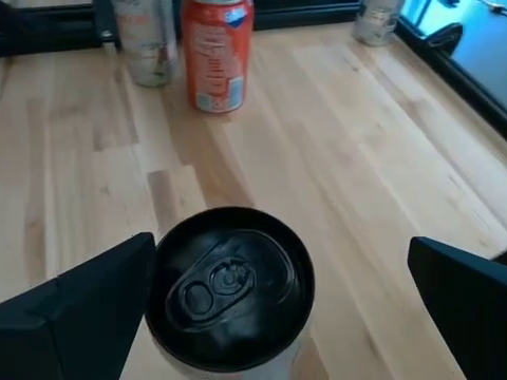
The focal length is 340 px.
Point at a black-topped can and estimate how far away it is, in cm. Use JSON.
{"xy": [233, 288], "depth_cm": 10.8}
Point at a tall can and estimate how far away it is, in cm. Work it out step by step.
Pixel: (144, 16)
Opposite edges: (121, 44), (174, 38)
Size in the image = √((174 - 121)² + (44 - 38)²) = 53 px
True size ≈ 5.6 cm
Distance = focal length · true size / size in the image = 340 · 5.6 / 53 = 35.9 cm
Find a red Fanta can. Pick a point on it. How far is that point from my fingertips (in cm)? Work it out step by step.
Where the fingertips would meet: at (291, 248), depth ≈ 10.9 cm
Red Fanta can: at (217, 22), depth ≈ 29.2 cm
Forward = object depth - fingertip depth = 29.2 - 10.9 = 18.3 cm
Right of the fingertips ≈ -4.6 cm
Down from the fingertips ≈ -16.2 cm
Total distance = √(forward² + right² + down²) = √(18.3² + (-4.6)² + (-16.2)²) = 24.9 cm
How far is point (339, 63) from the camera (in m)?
0.469
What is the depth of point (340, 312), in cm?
26.7
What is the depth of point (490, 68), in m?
2.125
